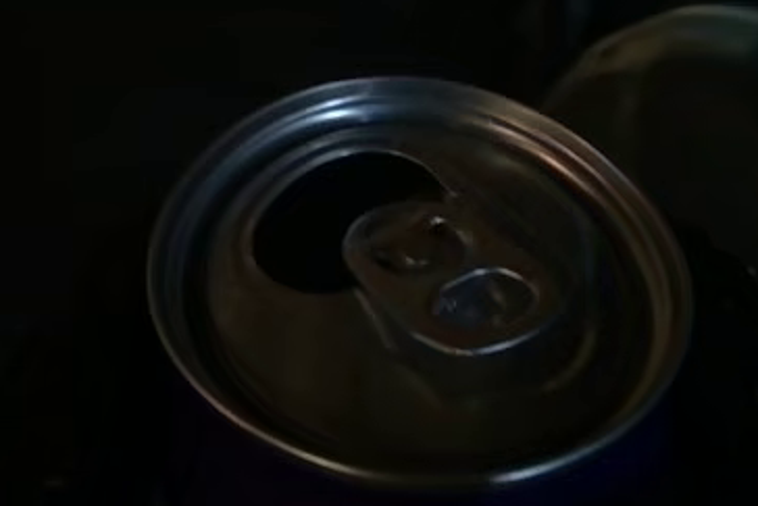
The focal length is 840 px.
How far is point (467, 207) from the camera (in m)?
0.083
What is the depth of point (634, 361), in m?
0.071
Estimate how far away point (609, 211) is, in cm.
8.1
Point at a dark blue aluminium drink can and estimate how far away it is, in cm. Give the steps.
Location: (419, 305)
Edge pixels: (176, 364), (680, 360)
Size in the image = √((680 - 176)² + (364 - 360)²) = 504 px
Physical size ≈ 4.2 cm
Distance from the camera = focal length × physical size / size in the image = 840 × 4.2 / 504 = 7.0 cm
